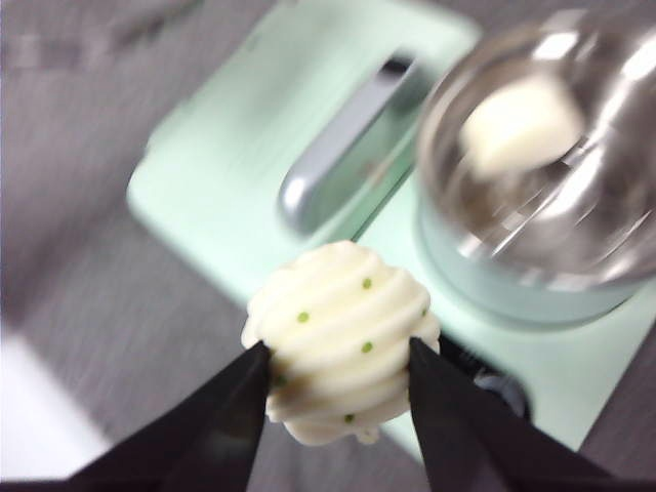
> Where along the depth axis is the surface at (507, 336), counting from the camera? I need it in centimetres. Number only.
28.9
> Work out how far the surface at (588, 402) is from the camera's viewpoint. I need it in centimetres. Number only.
26.8
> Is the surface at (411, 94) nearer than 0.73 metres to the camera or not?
Yes
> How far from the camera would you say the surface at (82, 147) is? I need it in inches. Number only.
19.3
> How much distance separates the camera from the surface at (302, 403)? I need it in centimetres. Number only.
12.5
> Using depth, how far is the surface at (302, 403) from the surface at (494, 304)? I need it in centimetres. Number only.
17.7
